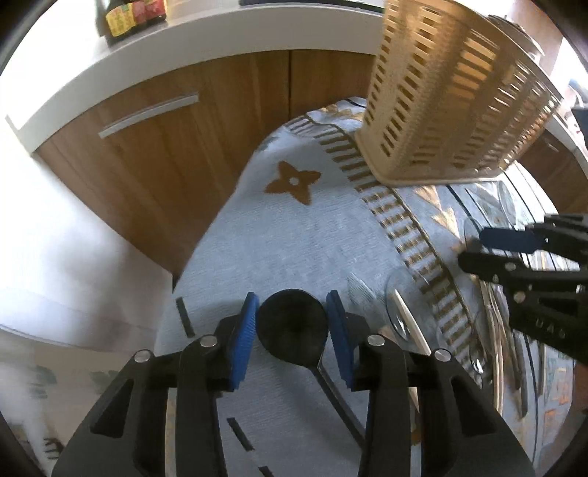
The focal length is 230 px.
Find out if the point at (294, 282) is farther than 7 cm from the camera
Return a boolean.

True

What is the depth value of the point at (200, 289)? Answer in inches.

5.1 in

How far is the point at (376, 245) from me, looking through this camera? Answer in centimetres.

14.2 cm

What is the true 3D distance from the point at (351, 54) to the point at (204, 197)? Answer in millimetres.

311 mm

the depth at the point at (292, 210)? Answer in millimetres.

152 mm

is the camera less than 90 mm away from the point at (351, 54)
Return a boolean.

False

